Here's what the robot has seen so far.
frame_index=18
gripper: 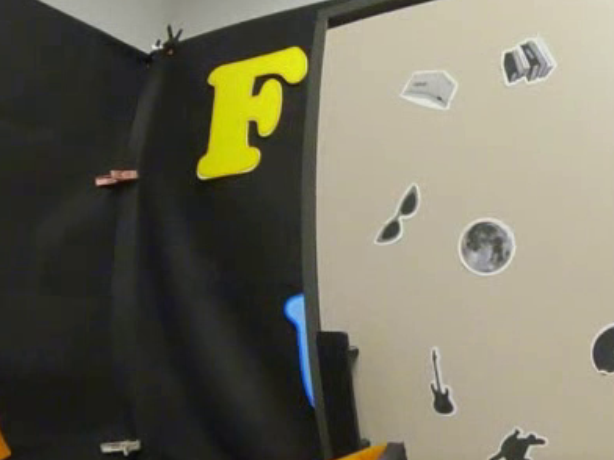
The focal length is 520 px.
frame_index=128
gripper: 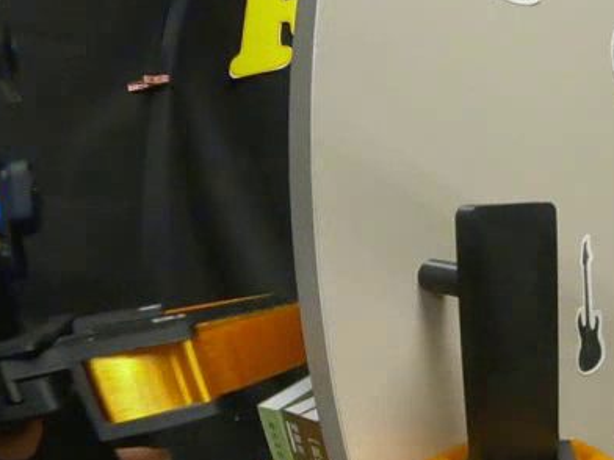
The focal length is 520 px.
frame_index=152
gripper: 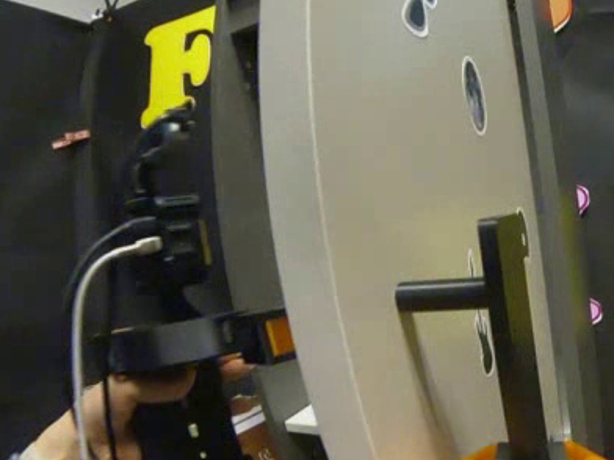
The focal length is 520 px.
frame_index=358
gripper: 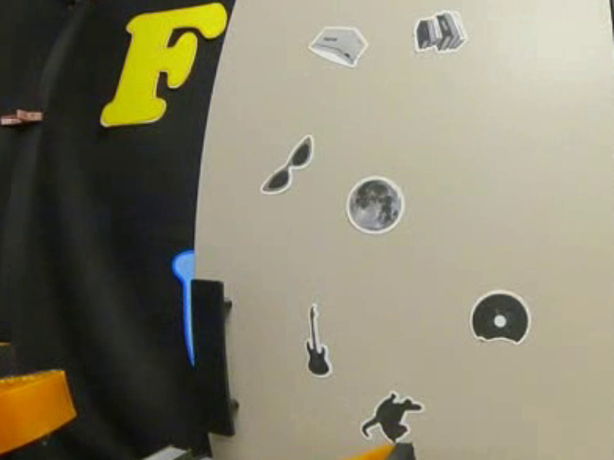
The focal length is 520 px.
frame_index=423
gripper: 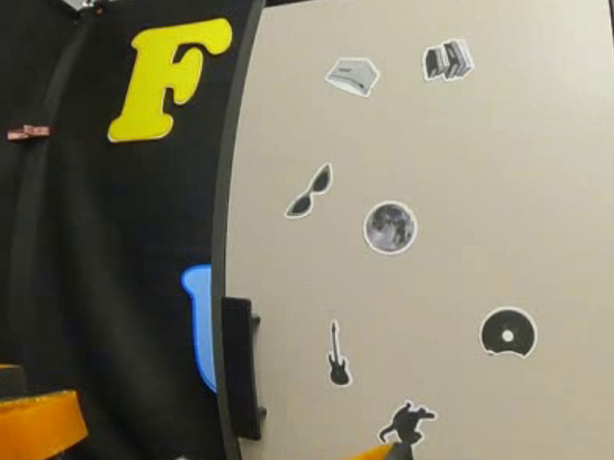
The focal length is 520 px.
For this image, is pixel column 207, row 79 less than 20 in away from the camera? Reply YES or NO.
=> NO
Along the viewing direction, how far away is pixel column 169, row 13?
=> approximately 39.0 in
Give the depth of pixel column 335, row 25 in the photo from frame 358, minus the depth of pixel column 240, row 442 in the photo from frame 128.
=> -13.9 in
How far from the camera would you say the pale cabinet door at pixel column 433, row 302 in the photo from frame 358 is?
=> approximately 13.5 in
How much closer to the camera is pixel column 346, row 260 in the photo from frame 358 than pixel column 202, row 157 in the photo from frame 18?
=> 31.2 in
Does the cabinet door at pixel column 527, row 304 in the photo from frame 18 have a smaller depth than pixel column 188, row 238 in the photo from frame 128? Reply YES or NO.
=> YES
